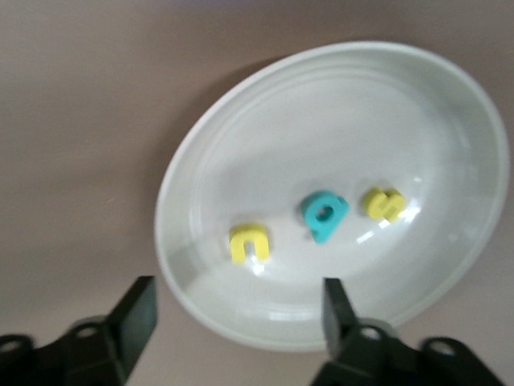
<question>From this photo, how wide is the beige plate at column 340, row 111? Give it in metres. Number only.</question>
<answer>0.195</answer>
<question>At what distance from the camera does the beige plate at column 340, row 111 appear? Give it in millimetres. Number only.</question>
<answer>197</answer>
